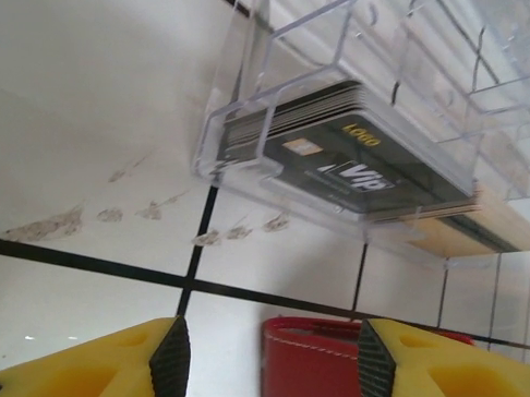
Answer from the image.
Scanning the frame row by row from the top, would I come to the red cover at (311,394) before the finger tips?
No.
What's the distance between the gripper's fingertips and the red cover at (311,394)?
Approx. 6.9 centimeters.
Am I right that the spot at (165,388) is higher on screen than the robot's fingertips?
No.
